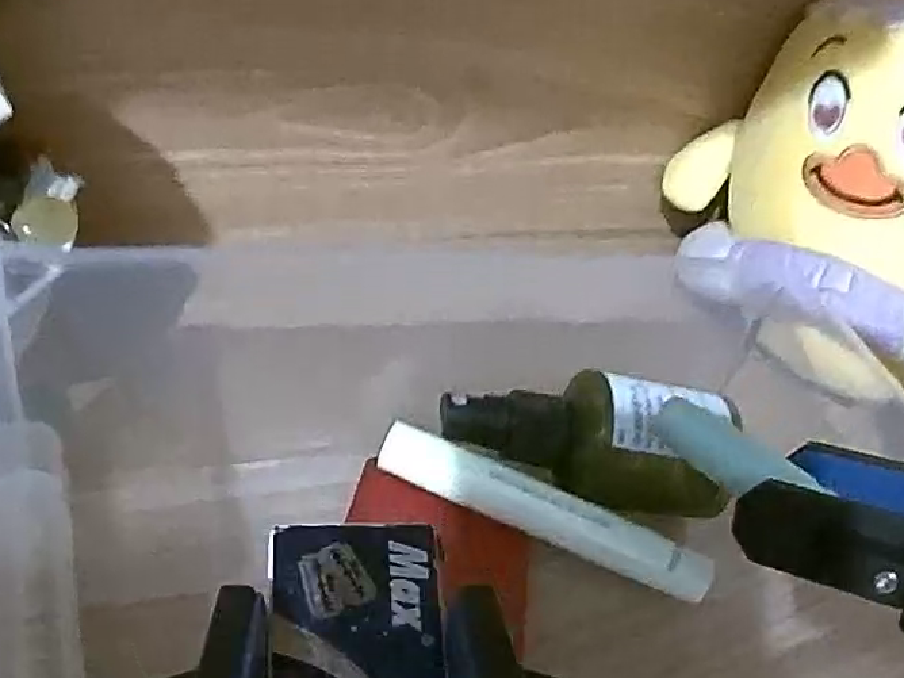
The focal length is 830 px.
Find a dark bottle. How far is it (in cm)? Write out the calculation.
Position in the image: (590, 435)
Opposite edges: (574, 492), (600, 371)
Apparent span = sqrt((600 - 574)^2 + (492 - 371)^2) = 124 px
Real span: about 3.7 cm
Distance from the camera = focal length * real span / apparent span = 830 * 3.7 / 124 = 24.8 cm
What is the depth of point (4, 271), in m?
0.18
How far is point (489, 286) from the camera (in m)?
0.23
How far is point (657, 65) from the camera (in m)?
0.34
